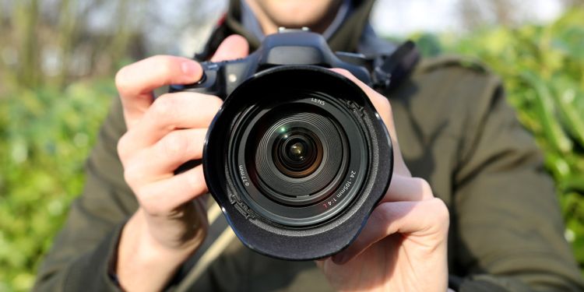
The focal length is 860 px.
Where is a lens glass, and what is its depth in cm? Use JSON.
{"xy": [297, 153], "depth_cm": 52.3}
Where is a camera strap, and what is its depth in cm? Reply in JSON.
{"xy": [394, 66], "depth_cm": 67.9}
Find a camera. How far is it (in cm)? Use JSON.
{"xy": [293, 146], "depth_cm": 52.3}
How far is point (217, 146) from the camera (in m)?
0.512
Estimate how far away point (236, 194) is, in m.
0.515
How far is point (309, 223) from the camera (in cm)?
51.2
